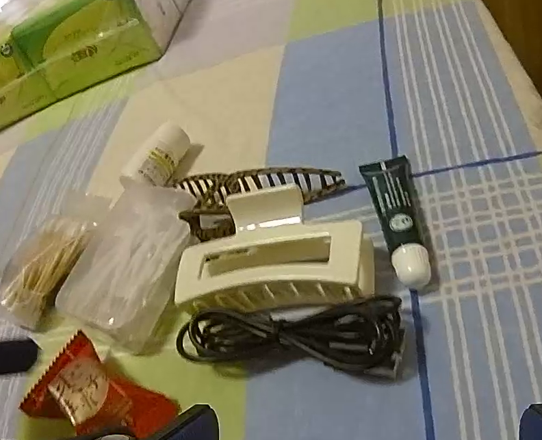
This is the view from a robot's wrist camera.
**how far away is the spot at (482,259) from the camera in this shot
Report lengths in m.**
0.208 metres.

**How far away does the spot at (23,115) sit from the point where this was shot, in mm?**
503 millimetres.

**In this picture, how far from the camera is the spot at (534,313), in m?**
0.182 metres.

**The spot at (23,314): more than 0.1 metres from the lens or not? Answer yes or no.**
Yes.

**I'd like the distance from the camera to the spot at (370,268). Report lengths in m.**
0.213 metres.

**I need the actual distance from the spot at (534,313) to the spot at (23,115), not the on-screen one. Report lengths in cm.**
51.7 centimetres.

